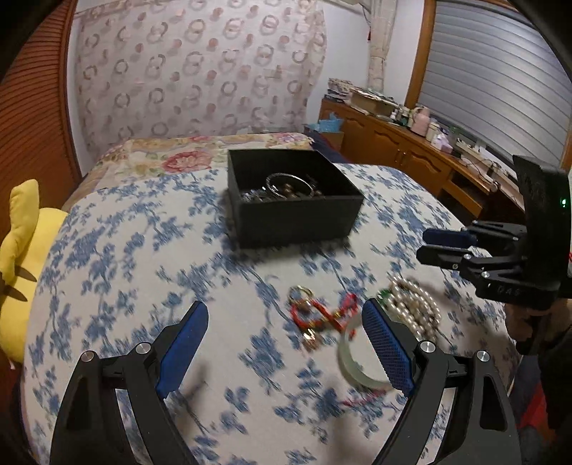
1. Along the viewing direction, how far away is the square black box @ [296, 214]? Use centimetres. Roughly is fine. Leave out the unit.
20
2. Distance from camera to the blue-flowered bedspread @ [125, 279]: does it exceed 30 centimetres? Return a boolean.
False
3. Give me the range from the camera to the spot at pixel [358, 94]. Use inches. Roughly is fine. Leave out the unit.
59
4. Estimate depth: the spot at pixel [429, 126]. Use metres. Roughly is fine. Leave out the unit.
1.22
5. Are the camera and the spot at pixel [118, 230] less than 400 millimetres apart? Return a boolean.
True
